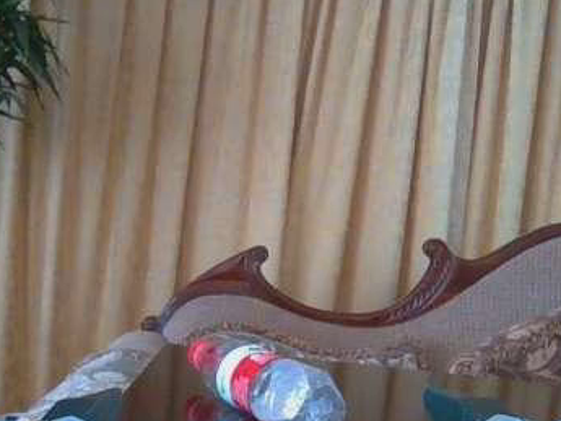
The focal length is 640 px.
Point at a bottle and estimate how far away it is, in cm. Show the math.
Position in the image: (283, 390)
Edge pixels: (249, 414), (282, 356)
Size in pixels = √((282 − 249)² + (414 − 356)²) = 67 px
Actual size ≈ 5.9 cm
Distance from the camera = focal length × actual size ÷ size in pixels = 640 × 5.9 ÷ 67 = 56.4 cm
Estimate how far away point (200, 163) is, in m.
2.557
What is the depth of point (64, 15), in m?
2.508
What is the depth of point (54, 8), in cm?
248.5
